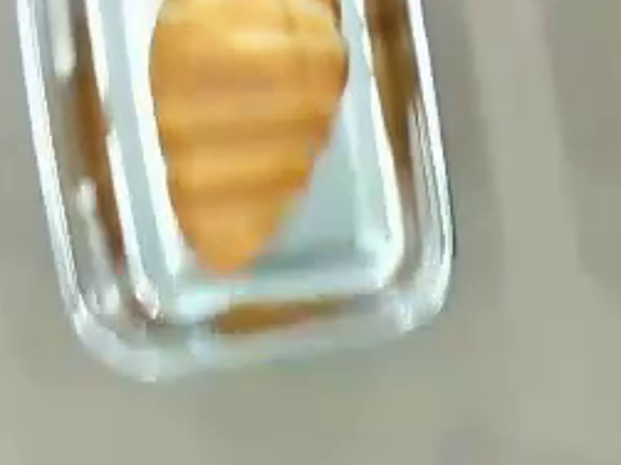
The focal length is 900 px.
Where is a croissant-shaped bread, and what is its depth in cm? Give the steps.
Location: (246, 43)
Edge pixels: (152, 84), (345, 54)
Size in the image = sqrt((345 - 152)^2 + (84 - 54)^2) = 195 px
Physical size: about 6.7 cm
Depth = focal length * physical size / size in the image = 900 * 6.7 / 195 = 30.9 cm
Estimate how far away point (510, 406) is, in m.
0.352
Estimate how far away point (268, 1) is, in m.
0.283
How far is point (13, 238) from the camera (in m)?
0.333
